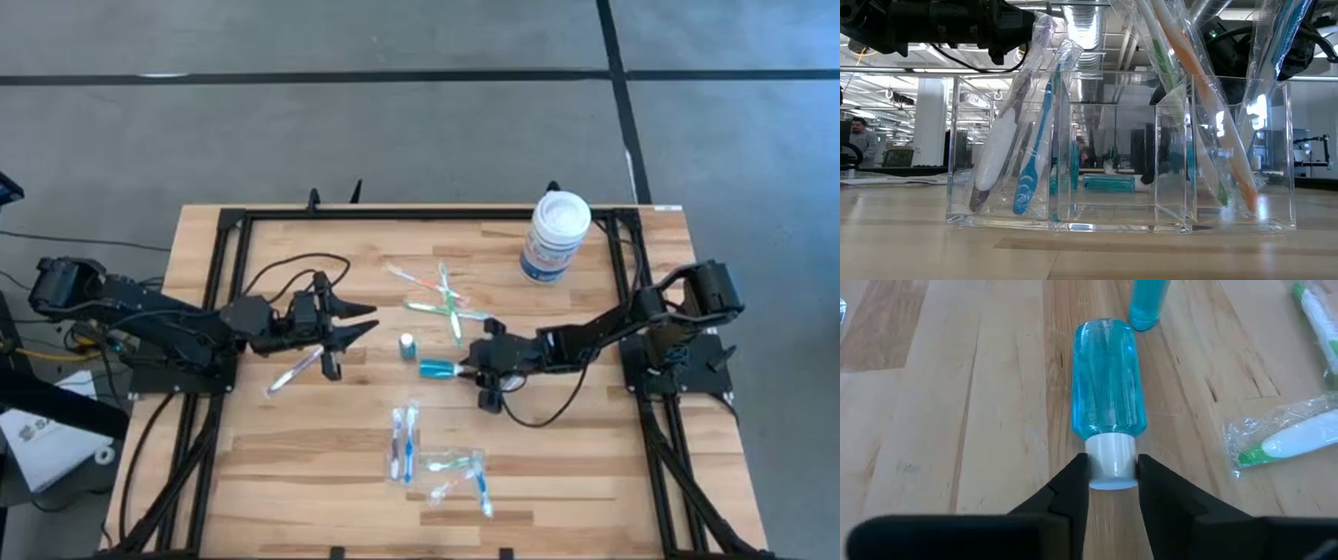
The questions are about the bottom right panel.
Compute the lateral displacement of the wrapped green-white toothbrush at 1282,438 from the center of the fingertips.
right by 8.0 cm

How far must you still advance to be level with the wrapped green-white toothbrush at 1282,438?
1.0 cm

